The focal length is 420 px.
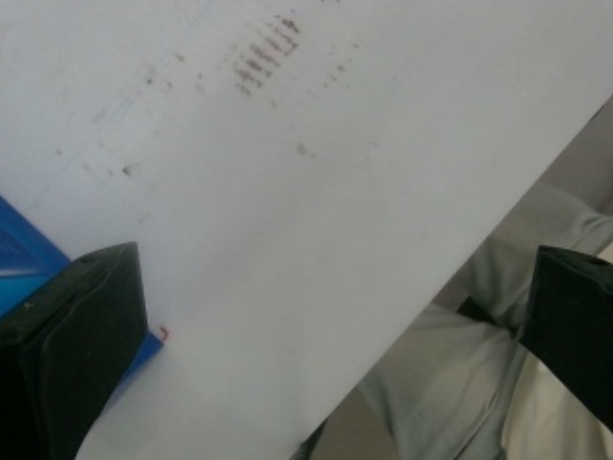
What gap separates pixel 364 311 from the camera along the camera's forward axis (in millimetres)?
344

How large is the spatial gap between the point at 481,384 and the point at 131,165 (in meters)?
0.423

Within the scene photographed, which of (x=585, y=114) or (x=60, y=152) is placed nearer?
(x=60, y=152)

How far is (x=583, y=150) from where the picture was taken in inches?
40.13

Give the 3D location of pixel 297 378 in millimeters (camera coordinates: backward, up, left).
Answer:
(-340, -122, 7)

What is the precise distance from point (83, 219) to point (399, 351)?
357 mm

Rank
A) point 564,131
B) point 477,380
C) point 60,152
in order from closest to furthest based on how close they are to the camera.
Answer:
point 60,152, point 564,131, point 477,380

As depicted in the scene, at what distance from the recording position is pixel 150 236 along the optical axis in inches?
13.16

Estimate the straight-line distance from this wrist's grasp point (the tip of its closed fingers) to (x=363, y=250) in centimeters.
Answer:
23.4

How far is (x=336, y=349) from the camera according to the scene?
342mm

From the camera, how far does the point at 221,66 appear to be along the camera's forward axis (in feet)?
1.116

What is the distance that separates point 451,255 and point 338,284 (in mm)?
97

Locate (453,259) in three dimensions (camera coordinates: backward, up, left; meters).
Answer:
(-0.348, -0.025, -0.121)

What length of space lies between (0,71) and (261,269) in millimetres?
269

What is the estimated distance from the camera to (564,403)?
0.412m

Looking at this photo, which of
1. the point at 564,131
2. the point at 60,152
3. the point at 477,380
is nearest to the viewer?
the point at 60,152

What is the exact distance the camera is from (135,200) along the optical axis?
33.4 cm

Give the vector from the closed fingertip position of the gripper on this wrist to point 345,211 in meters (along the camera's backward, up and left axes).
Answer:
(-0.230, 0.023, -0.026)

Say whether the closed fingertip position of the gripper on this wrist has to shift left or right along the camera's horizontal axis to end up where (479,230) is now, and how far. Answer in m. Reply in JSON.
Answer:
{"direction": "right", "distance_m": 0.138}

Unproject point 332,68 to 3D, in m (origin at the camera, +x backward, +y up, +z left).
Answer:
(-0.345, 0.134, -0.021)

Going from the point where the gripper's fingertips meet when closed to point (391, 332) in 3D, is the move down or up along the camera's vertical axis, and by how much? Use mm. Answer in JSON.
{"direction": "down", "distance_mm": 77}

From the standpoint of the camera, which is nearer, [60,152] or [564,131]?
[60,152]

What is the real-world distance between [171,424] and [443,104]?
0.346 meters

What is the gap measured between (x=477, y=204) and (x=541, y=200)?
0.602ft

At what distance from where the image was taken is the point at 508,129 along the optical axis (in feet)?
1.158

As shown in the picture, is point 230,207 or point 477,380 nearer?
point 230,207

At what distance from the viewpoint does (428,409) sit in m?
0.461
